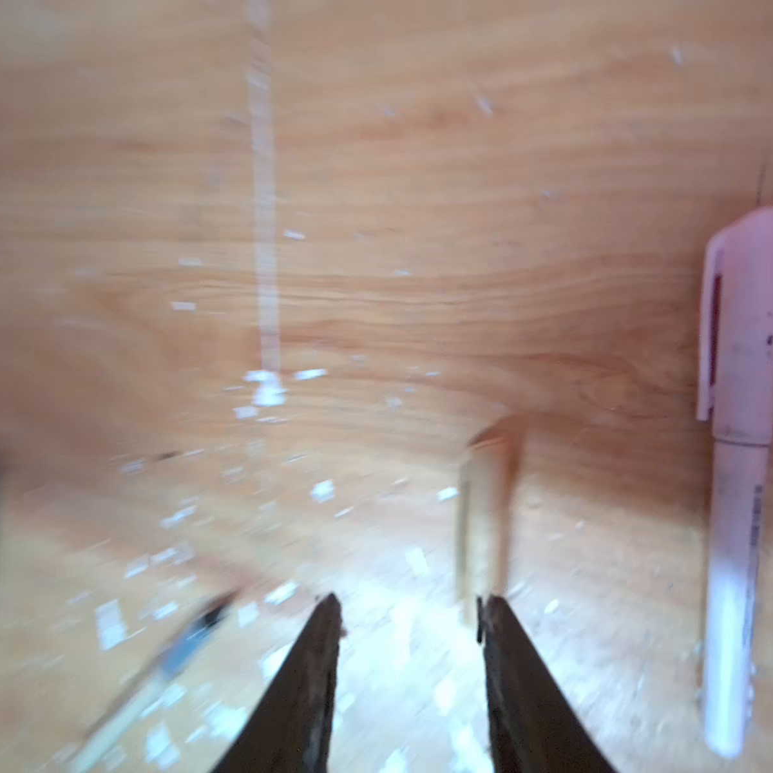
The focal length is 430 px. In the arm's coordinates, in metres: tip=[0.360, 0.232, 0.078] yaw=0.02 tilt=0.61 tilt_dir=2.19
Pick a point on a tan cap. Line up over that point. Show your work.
Tan cap: pixel (484, 529)
Spot straight below the gripper: (471, 532)
Gap right in the image: about 0.005 m
Gap up in the image: about 0.001 m
Image right, in the arm's axes = (cos(yaw), sin(yaw)) = (cos(0.02), sin(0.02)) = (1.000, 0.020)
Image up, in the arm's axes = (-sin(yaw), cos(yaw)) = (-0.020, 1.000)
Move = gap right * image right + gap up * image up = 0.005 * (1.000, 0.020) + 0.001 * (-0.020, 1.000) = (0.005, 0.001) m
Target = tip + move = (0.360, 0.232) + (0.005, 0.001) = (0.365, 0.233) m
Distance to move = sqrt(0.005^2 + 0.001^2) = 0.005 m
Lined up before moving (within 0.02 m)? 0.005 < 0.02, so yes
